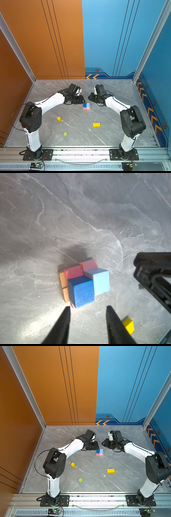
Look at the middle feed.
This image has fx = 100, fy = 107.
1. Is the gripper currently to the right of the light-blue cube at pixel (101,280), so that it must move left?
No.
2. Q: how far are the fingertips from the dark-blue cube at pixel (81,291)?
3.6 centimetres.
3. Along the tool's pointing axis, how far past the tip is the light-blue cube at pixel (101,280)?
5.2 centimetres.
